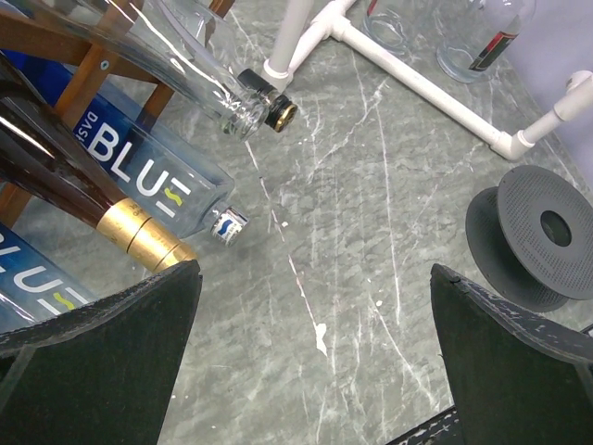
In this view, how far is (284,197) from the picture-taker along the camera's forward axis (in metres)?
0.483

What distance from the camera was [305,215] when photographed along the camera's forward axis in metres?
0.480

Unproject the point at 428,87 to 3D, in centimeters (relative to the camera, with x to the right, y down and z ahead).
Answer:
(21.0, -21.4, 61.8)

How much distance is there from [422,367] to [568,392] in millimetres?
414

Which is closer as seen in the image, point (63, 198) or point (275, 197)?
point (63, 198)

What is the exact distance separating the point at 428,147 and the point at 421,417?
0.376 metres

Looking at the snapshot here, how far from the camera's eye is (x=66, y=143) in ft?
0.896

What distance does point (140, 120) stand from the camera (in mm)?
361

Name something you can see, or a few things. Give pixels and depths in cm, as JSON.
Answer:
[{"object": "dark wine bottle", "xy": [31, 158], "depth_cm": 26.1}]

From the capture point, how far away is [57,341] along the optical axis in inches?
3.11

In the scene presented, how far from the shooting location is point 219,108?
250 mm

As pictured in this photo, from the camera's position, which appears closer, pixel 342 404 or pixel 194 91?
pixel 194 91

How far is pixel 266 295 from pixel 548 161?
573 millimetres

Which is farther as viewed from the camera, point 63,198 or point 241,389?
point 241,389

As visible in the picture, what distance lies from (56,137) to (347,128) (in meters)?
0.378

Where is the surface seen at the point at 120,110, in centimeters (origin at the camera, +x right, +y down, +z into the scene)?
(-14.8, -9.5, 35.2)

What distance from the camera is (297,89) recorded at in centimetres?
56.6

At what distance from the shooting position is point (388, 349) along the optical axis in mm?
436
